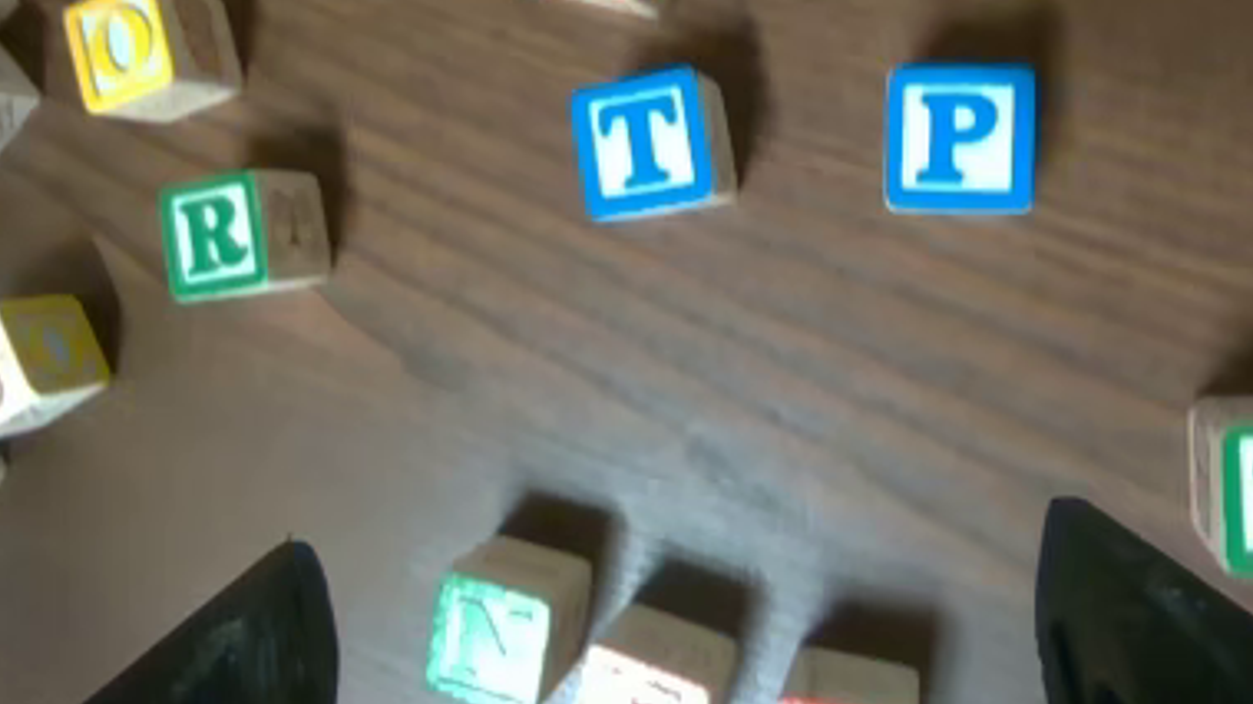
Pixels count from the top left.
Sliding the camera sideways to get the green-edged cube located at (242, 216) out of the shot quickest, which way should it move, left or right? right
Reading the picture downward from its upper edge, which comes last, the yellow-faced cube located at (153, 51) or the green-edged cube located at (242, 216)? the green-edged cube
